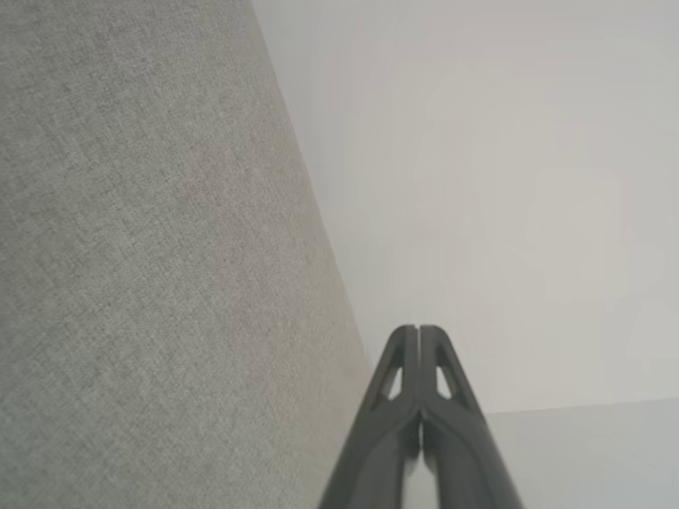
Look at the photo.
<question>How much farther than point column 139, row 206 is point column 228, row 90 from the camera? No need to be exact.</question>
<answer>It's 106 millimetres farther away.</answer>
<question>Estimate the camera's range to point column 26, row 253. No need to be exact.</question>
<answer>It's roughly 163 millimetres from the lens.</answer>
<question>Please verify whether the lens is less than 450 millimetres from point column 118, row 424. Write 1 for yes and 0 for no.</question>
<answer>1</answer>
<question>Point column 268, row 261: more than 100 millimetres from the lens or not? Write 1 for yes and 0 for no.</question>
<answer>1</answer>
